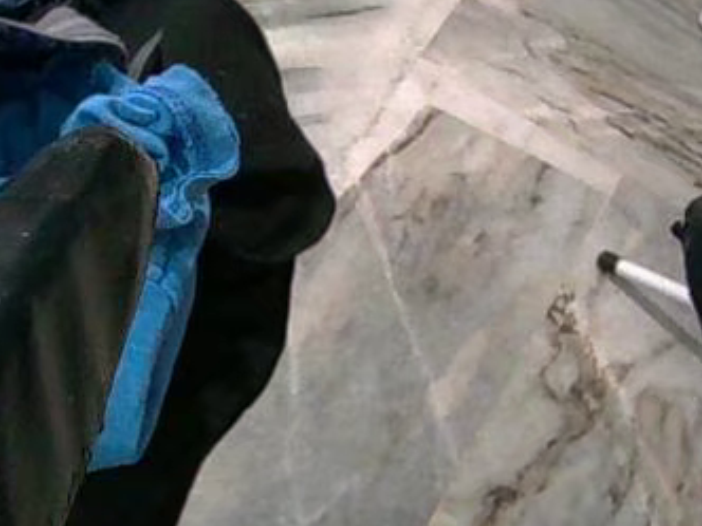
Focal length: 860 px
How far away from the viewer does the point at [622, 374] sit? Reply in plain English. Looking through the camera, the point at [622, 374] is about 1.032 meters away.
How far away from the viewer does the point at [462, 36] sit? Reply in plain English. Looking through the camera, the point at [462, 36] is about 1.351 meters away.
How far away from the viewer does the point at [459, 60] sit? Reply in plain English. Looking through the camera, the point at [459, 60] is about 1.313 meters away.
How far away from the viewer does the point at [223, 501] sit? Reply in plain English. Looking through the camera, the point at [223, 501] is about 0.845 meters away.
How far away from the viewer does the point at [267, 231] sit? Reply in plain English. Looking through the camera, the point at [267, 231] is about 0.300 meters away.
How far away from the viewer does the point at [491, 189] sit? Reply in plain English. Looking through the camera, the point at [491, 189] is about 1.166 meters away.
